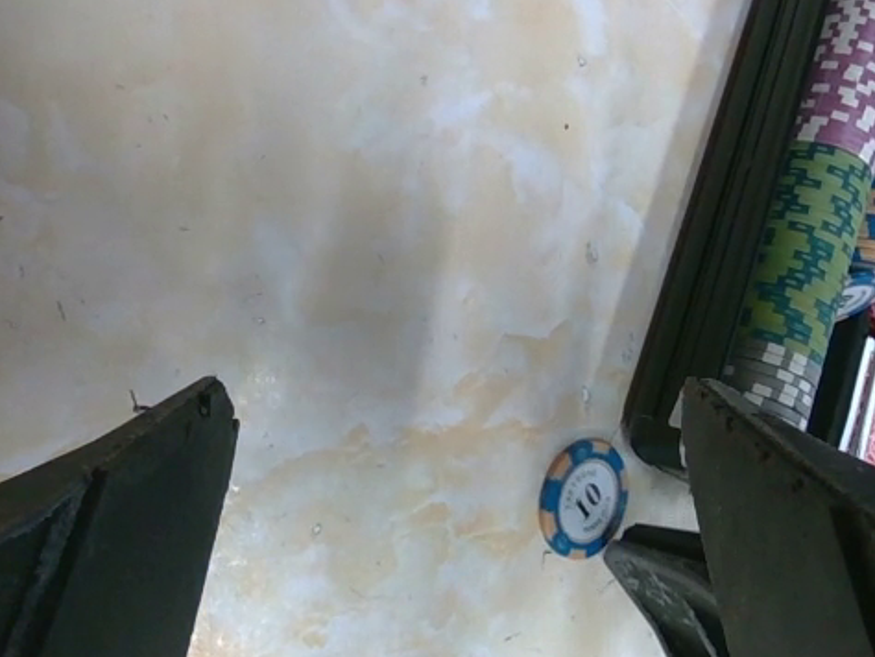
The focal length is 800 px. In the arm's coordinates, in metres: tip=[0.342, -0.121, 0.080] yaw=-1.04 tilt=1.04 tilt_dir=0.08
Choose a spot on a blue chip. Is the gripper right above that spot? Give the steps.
Blue chip: at (582, 488)
Going straight down, the gripper lands at: (300, 374)
Offset right in the picture ≈ 0.105 m
Offset up in the picture ≈ -0.043 m
Picture right, in the arm's axes = (cos(yaw), sin(yaw)) = (cos(-1.04), sin(-1.04)) = (0.506, -0.862)
Picture up, in the arm's axes = (-sin(yaw), cos(yaw)) = (0.862, 0.506)
Move = offset right * picture right + offset up * picture up = 0.105 * (0.506, -0.862) + (-0.043) * (0.862, 0.506) = (0.016, -0.112) m
Goal = tip + move = (0.342, -0.121) + (0.016, -0.112) = (0.358, -0.233) m
Distance to move = sqrt(0.016^2 + (-0.112)^2) = 0.113 m
Lined up (within 0.02 m)? 0.113 >= 0.02, so no
